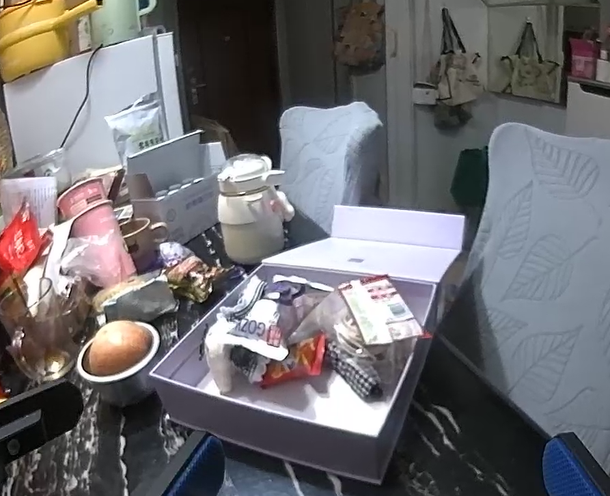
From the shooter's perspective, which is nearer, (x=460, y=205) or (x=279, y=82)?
(x=460, y=205)

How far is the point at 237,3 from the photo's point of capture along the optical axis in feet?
11.382

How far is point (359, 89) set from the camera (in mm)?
2499

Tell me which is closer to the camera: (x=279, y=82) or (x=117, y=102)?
(x=117, y=102)

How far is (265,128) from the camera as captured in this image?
4.005 meters

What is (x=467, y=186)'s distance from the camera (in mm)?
2160

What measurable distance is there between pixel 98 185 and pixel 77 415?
0.570 meters

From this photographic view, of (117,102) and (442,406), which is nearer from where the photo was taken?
(442,406)

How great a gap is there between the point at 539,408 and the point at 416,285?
289 millimetres

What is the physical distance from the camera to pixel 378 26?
205.8cm

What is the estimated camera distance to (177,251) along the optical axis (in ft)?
2.209

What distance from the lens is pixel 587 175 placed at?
519 mm

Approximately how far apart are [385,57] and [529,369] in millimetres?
1937

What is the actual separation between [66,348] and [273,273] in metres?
0.302

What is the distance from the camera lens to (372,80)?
228.9 cm

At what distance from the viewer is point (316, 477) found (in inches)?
11.94

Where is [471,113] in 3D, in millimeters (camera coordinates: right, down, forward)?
(899, -793, 2167)

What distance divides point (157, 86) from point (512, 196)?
0.960m

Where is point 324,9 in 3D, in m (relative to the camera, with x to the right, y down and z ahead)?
(0.069, -1.940, 3.023)

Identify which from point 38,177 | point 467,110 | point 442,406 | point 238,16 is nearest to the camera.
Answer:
point 442,406

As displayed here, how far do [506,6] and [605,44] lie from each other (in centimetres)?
87.6

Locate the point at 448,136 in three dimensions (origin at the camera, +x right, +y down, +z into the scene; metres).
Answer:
(0.768, -0.642, 2.194)

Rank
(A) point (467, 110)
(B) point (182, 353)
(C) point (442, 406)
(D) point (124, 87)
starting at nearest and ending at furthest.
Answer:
(C) point (442, 406), (B) point (182, 353), (D) point (124, 87), (A) point (467, 110)
